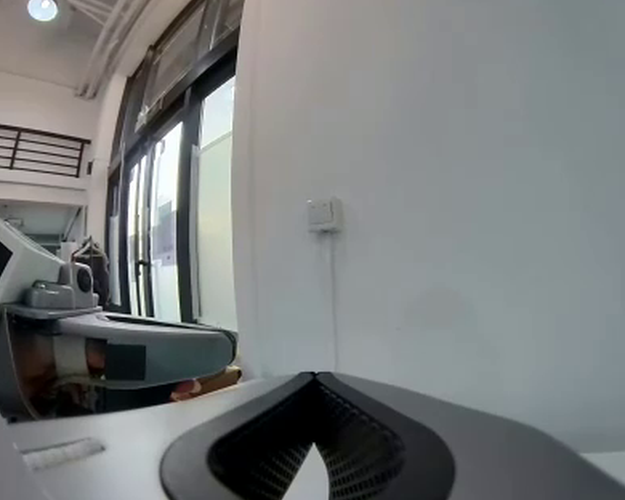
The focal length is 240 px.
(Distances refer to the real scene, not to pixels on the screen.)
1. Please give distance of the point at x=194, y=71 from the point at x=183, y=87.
Just about 0.5 ft.
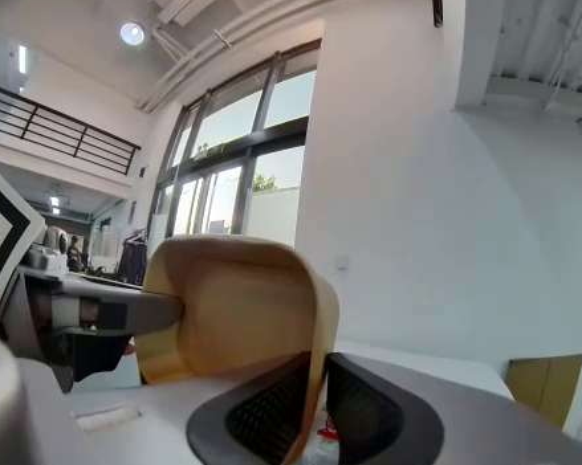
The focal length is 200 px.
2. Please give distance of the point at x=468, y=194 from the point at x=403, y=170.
Just about 1.4 ft.
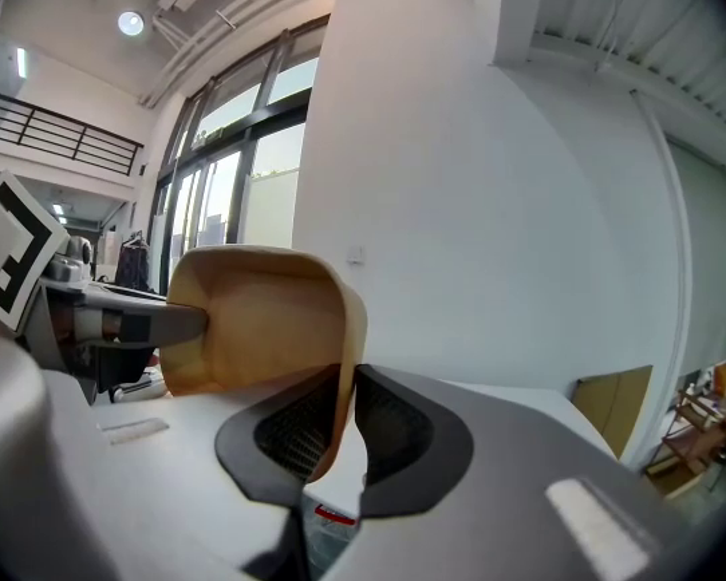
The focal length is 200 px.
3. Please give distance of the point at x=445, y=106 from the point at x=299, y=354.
Just about 4.0 ft.
